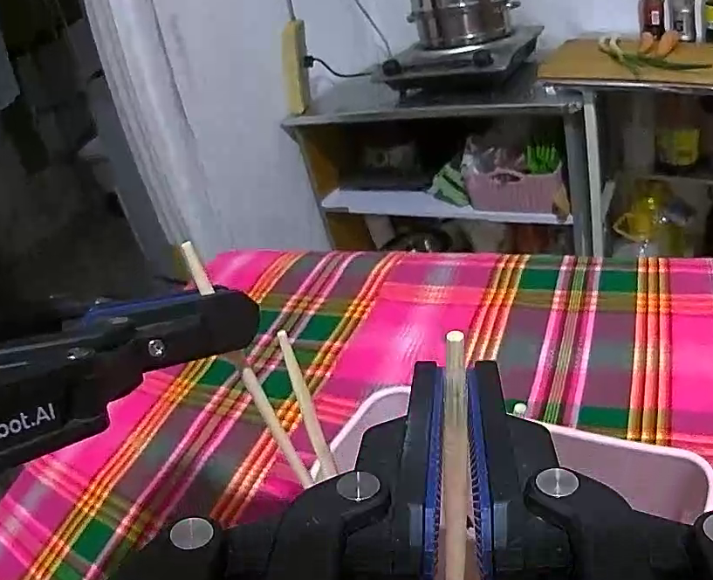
Q: Guess how far the point at column 396, row 226 is from the lens. Answer in m. Roughly is fine. Answer in a sentence.
A: The point at column 396, row 226 is at a depth of 1.6m.
Q: Give the depth of the point at column 473, row 247 relative to the camera. Answer in m. Roughly is fine. Answer in a sentence.
A: The depth of the point at column 473, row 247 is 1.6m.
Q: Q: distance between the point at column 108, row 119 and the point at column 139, row 412, in m? Roughly is fine. Answer in a sentence.
A: The 3D distance between the point at column 108, row 119 and the point at column 139, row 412 comes to 1.6m.
